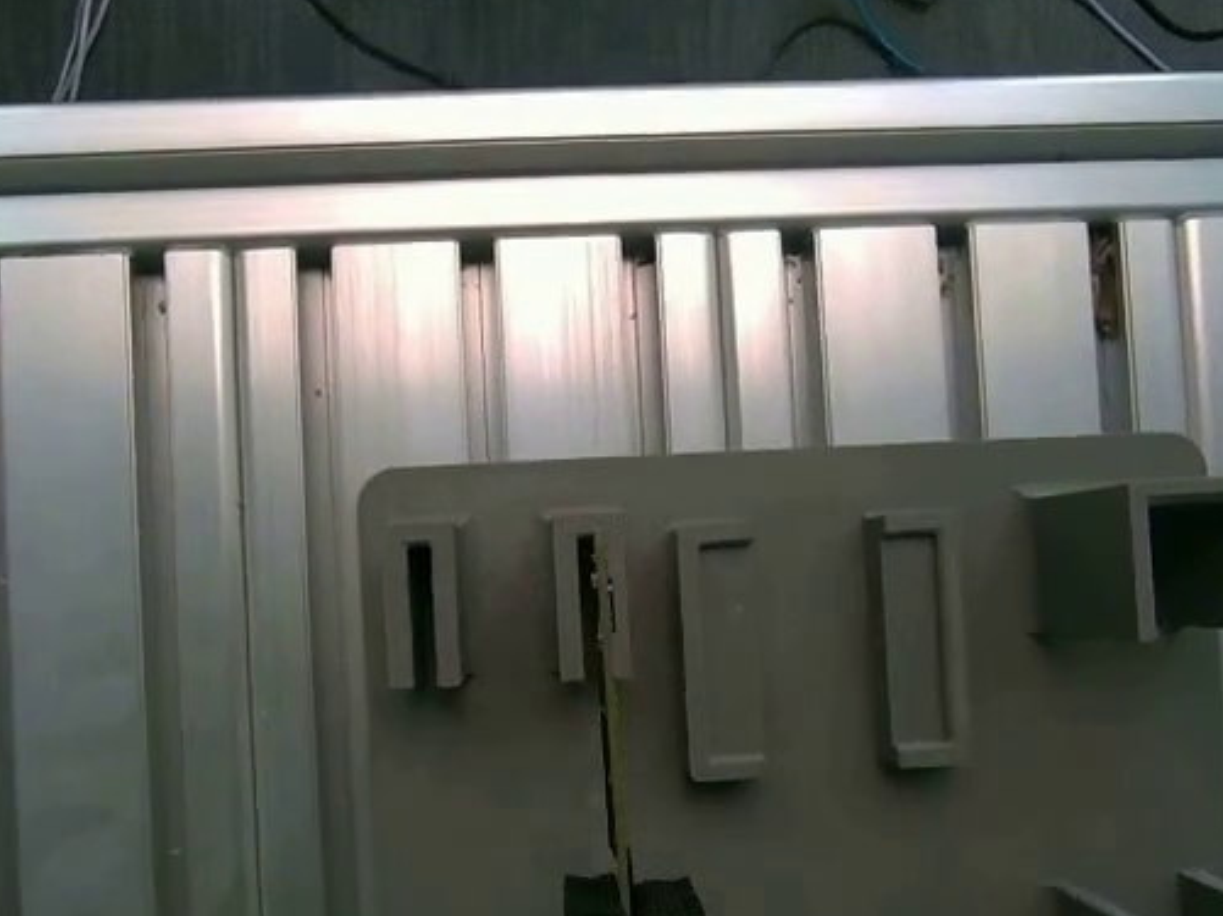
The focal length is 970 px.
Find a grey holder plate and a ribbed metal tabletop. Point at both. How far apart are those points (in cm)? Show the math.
Grey holder plate: pixel (814, 878), depth: about 22.8 cm
Ribbed metal tabletop: pixel (84, 585), depth: about 23.1 cm
Gap in the image plane: about 18.7 cm
Depth gap = 23.1 - 22.8 = 0.3 cm
Total distance = sqrt(gap in the image plane^2 + depth gap^2) = sqrt(18.7^2 + 0.3^2) = 18.7 cm
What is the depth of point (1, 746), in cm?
23.0
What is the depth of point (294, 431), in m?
0.23
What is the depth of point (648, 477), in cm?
22.9
